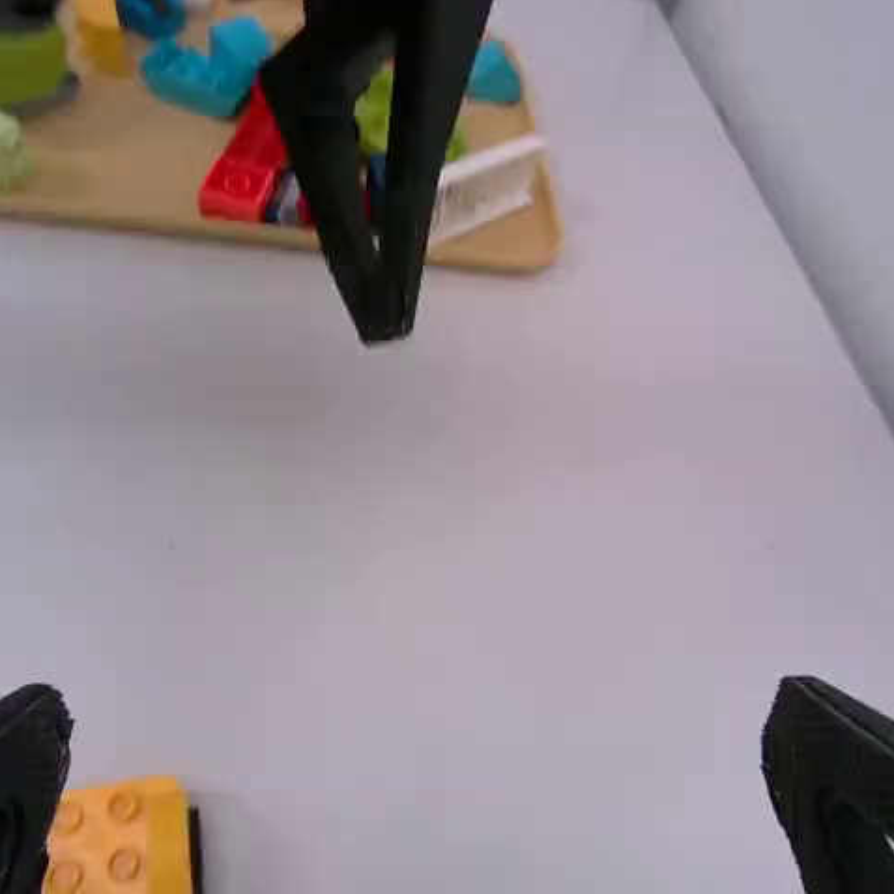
Give me the fingertip distance to the yellow block at column 118, row 836.
A. 0.05 m
B. 0.17 m
C. 0.07 m
D. 0.11 m
=> B
What is the depth value of the tray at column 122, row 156?
A. 0.42 m
B. 0.22 m
=> A
Is the tray located at the right of the gripper, in this picture?
A. Yes
B. No
=> B
